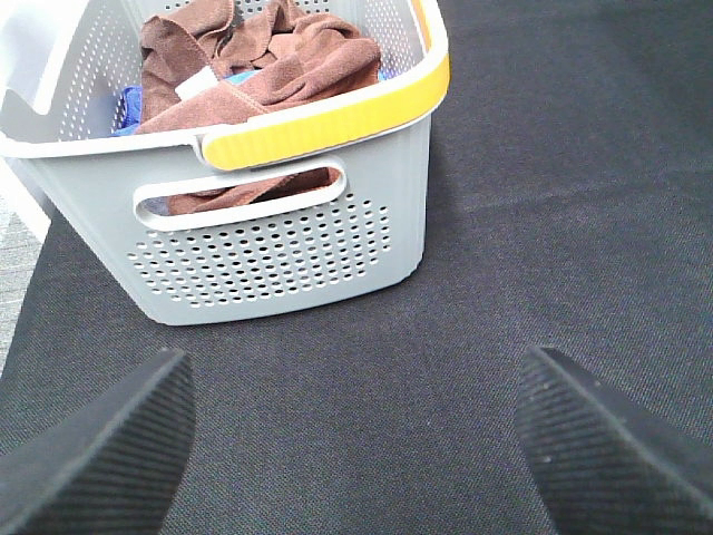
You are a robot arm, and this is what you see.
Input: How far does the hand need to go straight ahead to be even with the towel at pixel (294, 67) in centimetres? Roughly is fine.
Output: 37 centimetres
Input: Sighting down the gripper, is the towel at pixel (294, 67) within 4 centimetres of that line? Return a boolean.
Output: False
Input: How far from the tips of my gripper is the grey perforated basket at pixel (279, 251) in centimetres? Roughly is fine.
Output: 25 centimetres
